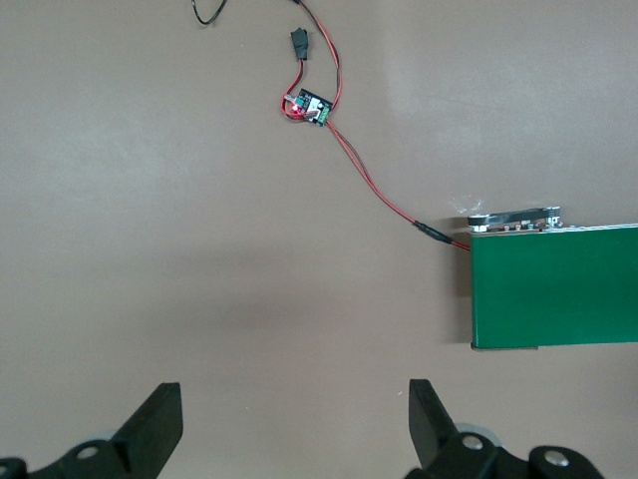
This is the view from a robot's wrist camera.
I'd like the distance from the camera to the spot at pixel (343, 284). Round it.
58 cm

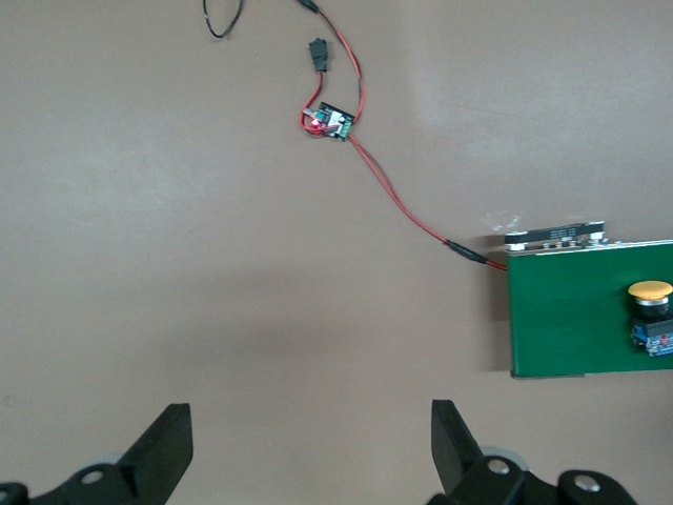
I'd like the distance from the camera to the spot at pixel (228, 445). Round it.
63 cm

